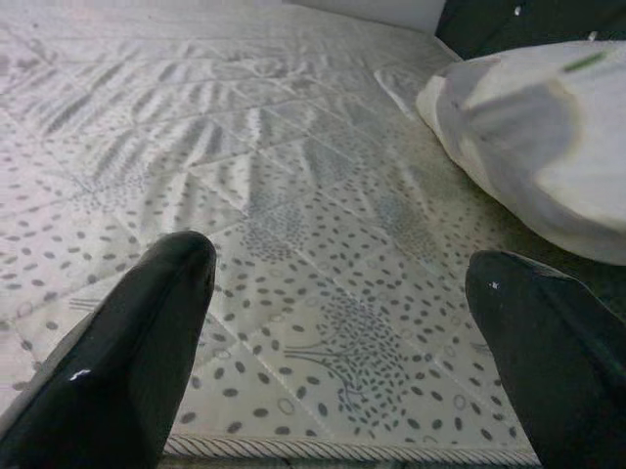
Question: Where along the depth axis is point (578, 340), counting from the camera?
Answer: ~6.3 centimetres

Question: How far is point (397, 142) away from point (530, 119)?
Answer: ~20.9 centimetres

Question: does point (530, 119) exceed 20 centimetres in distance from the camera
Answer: yep

